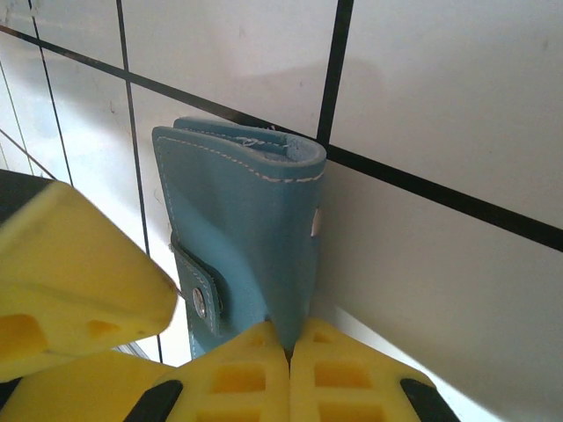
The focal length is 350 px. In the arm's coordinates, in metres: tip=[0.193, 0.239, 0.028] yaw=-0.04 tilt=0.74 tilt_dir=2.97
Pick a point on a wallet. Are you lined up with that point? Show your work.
Wallet: at (241, 185)
Where the gripper would land if it went straight down: (330, 309)
Error right in the image ≈ -0.006 m
Error up in the image ≈ 0.045 m
Image right, in the arm's axes = (cos(yaw), sin(yaw)) = (cos(-0.04), sin(-0.04)) = (0.999, -0.040)
Image up, in the arm's axes = (-sin(yaw), cos(yaw)) = (0.040, 0.999)
Move = error right · image right + error up · image up = -0.006 · (0.999, -0.040) + 0.045 · (0.040, 0.999) = (-0.004, 0.045) m
Goal = tip + move = (0.193, 0.239) + (-0.004, 0.045) = (0.189, 0.284) m
Length of the move = √((-0.004)² + 0.045²) = 0.045 m
Lined up (within 0.02 m)? 0.045 ≥ 0.02, so no
